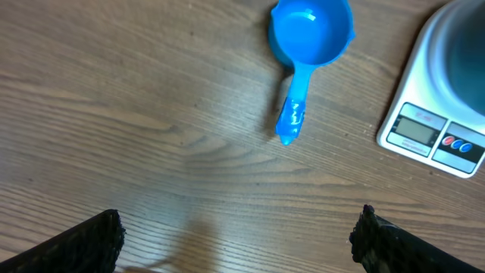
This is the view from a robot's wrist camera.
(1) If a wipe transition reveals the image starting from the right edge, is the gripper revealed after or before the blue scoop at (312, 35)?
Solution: after
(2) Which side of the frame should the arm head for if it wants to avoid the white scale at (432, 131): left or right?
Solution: left
